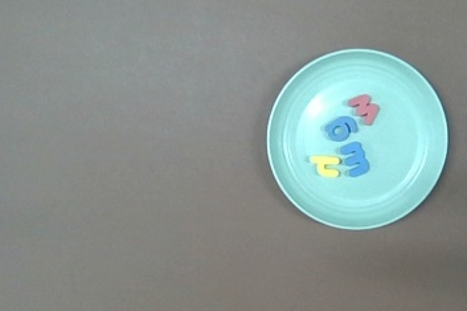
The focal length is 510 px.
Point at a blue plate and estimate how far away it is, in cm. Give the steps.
Position in the image: (359, 129)
Edge pixels: (293, 203), (420, 76)
Size in the image = √((420 − 293)² + (203 − 76)²) = 180 px
Physical size ≈ 19.9 cm
Depth = focal length × physical size ÷ size in the image = 510 × 19.9 ÷ 180 = 56.4 cm
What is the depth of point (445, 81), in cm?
57.6
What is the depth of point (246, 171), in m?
0.606
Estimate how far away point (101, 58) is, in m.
0.594
